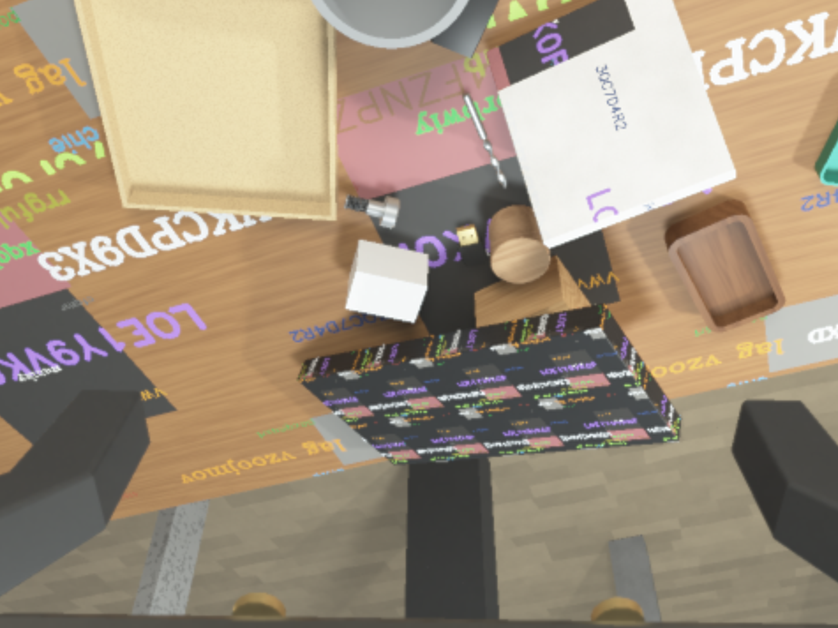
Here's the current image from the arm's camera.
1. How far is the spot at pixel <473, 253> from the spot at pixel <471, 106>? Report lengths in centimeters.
10.7 cm.
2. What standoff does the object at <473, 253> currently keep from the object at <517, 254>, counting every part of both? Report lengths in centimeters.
0.5 cm.
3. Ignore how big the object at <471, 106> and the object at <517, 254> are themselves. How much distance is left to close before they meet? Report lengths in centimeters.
1.8 cm.
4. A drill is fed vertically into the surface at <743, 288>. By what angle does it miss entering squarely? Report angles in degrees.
0°.
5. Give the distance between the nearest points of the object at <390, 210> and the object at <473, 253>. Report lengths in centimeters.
4.2 cm.
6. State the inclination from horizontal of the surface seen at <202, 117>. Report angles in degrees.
0°.
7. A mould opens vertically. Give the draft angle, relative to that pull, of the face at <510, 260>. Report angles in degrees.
90°.
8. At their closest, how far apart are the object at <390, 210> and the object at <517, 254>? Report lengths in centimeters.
6.2 cm.
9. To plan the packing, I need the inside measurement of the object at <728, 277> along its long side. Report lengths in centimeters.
8.9 cm.
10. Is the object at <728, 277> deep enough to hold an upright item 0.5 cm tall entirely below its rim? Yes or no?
Yes.
